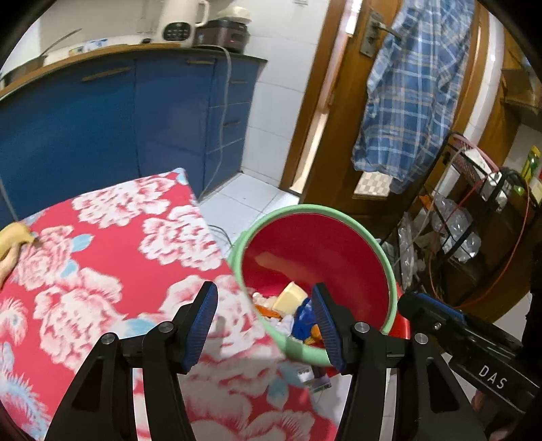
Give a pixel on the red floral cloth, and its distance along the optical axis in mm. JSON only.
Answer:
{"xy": [102, 258], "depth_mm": 186}

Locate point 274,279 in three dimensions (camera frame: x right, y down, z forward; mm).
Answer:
(18, 104, 454)

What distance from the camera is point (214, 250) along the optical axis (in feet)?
0.763

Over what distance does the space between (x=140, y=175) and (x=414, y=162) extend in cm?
99.1

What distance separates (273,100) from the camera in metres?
1.007

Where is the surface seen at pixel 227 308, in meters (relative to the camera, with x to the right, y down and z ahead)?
(-0.037, 0.072, 0.187)

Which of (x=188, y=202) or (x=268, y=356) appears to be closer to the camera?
(x=268, y=356)

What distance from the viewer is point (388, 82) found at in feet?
1.514

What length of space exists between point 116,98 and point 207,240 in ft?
1.746

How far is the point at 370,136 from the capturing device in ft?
1.966

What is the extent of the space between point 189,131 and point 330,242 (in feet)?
2.355

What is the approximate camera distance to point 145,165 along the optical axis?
0.627 m

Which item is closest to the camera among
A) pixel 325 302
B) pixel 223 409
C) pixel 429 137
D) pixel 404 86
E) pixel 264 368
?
pixel 325 302

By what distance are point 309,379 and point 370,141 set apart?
0.731 m

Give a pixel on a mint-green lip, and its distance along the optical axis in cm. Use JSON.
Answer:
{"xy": [390, 271], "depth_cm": 27.9}

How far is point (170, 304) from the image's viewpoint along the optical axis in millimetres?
175

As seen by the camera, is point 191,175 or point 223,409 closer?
point 223,409

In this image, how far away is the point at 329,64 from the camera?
2.532 feet

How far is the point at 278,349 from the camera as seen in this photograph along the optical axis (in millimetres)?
167
